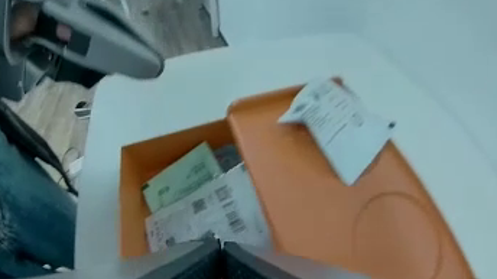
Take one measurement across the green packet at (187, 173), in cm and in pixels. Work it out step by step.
True size ≈ 9.0 cm
Endpoints: (146, 199), (215, 156)
Apparent size = √((215 - 146)² + (199 - 156)²) = 81 px
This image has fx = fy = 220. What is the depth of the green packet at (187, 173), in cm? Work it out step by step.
Distance from the camera = focal length × true size / apparent size = 220 × 9.0 / 81 = 24.4 cm
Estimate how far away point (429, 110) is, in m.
0.30
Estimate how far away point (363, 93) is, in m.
0.33
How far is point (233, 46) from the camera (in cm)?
42.5
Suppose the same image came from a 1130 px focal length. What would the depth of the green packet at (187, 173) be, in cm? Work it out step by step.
Distance from the camera = focal length × true size / apparent size = 1130 × 9.0 / 81 = 125.6 cm
